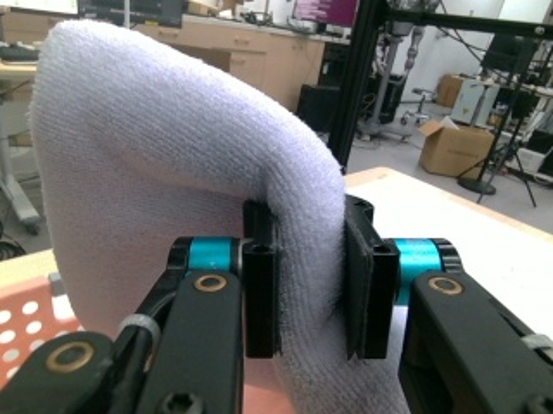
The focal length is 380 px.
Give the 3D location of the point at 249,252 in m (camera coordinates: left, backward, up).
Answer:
(0.005, -0.075, -0.009)

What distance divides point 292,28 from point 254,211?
358.4 cm

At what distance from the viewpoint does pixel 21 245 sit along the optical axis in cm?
137.1

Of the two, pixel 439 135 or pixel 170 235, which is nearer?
pixel 170 235

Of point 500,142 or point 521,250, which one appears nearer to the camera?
point 521,250

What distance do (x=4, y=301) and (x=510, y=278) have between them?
21.83 inches

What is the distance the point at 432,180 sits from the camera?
2.773 metres

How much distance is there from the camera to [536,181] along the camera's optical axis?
120.95 inches

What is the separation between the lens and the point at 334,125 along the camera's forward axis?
1616 millimetres

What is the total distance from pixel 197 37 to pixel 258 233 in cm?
276.7

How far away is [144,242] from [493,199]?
290.2cm

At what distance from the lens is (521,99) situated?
131.73 inches

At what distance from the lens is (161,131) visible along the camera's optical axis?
0.277ft

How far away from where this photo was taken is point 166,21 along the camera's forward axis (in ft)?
5.895

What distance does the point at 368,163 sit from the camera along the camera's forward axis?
9.437ft

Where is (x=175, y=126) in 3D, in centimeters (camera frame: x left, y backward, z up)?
(2.3, -8.4, 1.8)

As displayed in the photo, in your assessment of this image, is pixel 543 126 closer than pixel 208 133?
No

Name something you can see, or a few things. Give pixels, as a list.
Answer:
- terry cloth [161,173]
